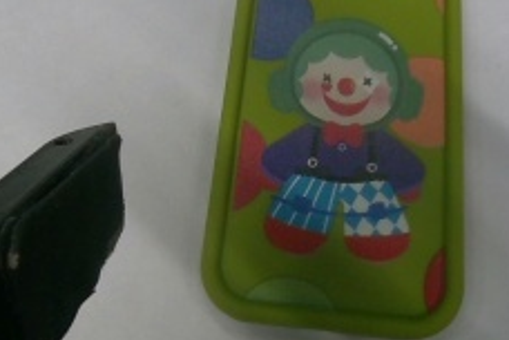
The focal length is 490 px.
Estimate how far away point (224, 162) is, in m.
0.150
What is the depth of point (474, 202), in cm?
15.6
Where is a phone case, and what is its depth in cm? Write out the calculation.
Location: (331, 251)
Edges: (226, 100), (460, 118)
Apparent size = √((460 - 226)² + (118 - 100)²) = 235 px
Actual size ≈ 7.4 cm
Distance = focal length × actual size / apparent size = 490 × 7.4 / 235 = 15.4 cm
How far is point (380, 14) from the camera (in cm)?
16.4
